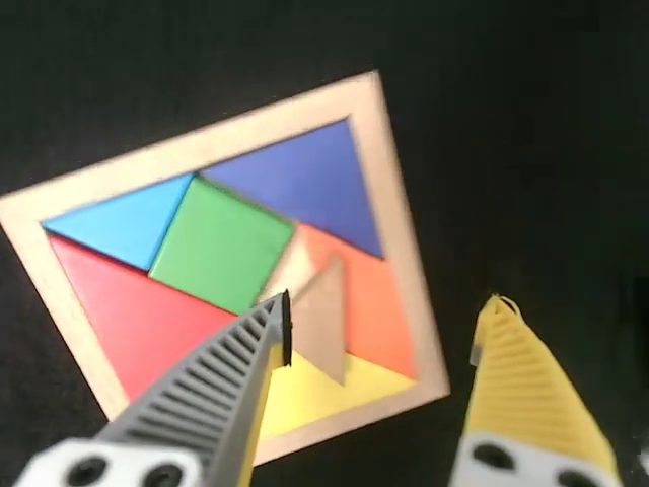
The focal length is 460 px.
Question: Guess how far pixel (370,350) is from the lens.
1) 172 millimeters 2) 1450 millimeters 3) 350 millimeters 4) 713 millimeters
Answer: 1

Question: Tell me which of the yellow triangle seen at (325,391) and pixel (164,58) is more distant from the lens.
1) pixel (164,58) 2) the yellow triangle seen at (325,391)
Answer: 2

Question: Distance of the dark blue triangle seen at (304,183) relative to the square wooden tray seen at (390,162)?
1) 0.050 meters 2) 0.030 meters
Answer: 2

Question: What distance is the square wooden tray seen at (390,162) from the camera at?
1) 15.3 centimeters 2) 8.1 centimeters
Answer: 1

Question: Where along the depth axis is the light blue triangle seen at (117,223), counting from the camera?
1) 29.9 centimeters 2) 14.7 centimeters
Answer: 2

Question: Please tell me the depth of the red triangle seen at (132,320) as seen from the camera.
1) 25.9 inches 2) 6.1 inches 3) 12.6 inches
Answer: 2

